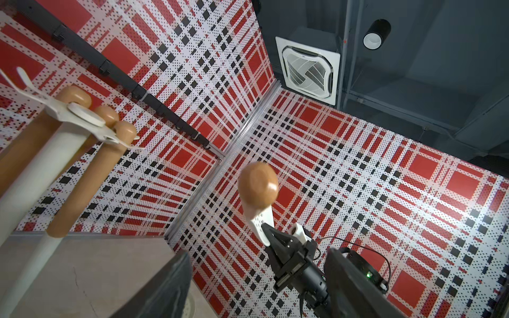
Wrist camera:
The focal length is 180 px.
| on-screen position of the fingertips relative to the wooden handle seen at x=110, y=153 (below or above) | below |
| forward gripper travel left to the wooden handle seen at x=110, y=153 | 10.1 centimetres |
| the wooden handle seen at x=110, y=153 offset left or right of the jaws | 14.9 centimetres left |
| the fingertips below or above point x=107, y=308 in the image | above |
